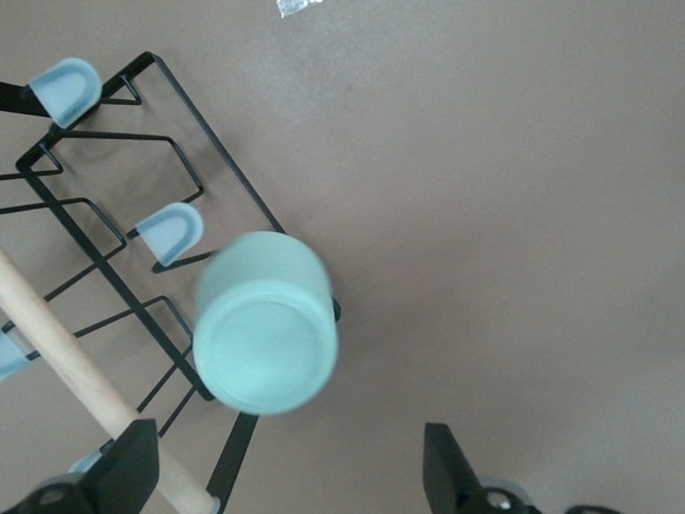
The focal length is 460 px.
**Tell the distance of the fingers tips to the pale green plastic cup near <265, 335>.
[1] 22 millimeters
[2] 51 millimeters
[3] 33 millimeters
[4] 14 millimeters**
2

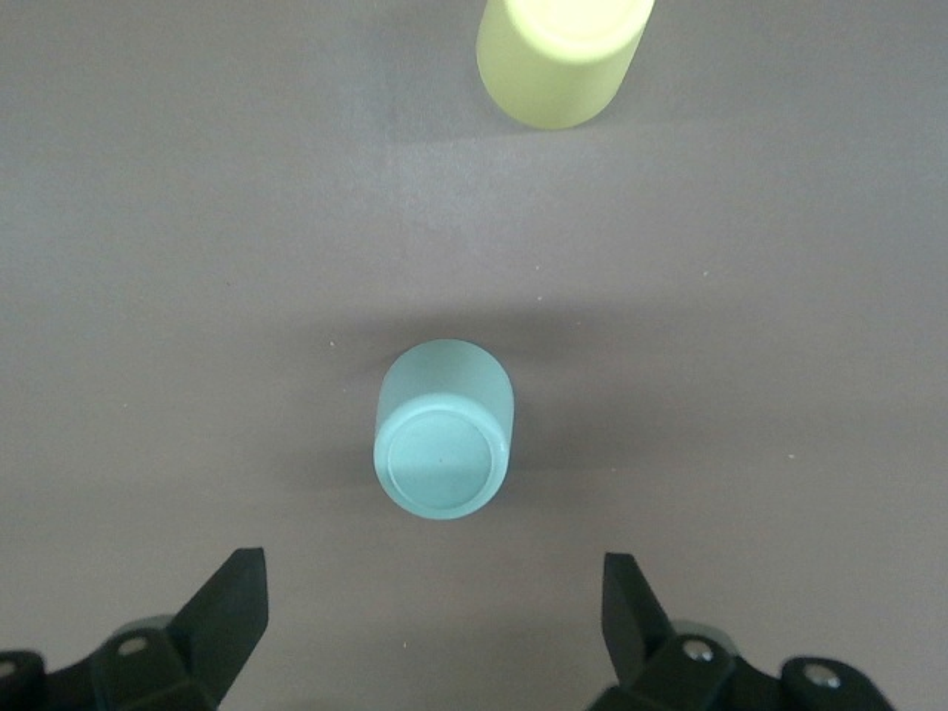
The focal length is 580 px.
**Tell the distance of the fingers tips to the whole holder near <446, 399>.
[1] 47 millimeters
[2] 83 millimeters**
2

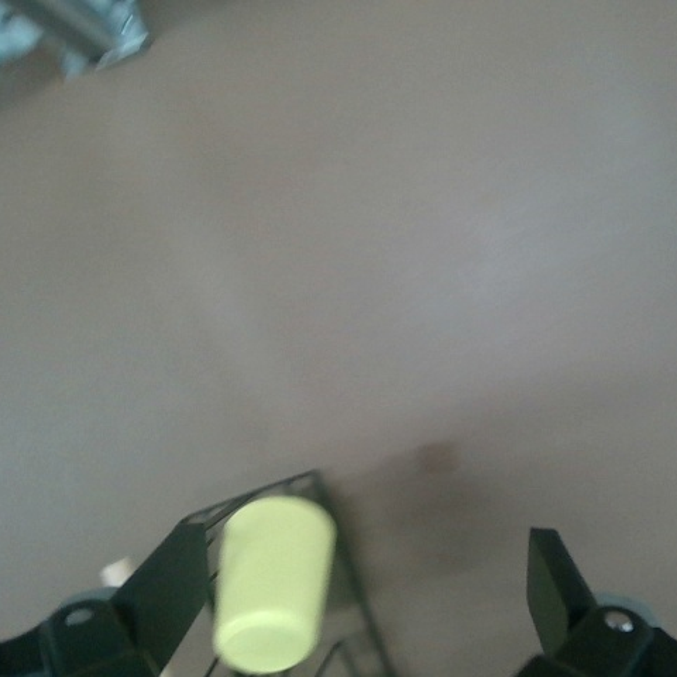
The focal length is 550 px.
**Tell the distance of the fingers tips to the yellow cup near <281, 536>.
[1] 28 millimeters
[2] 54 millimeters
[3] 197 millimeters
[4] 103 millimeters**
3

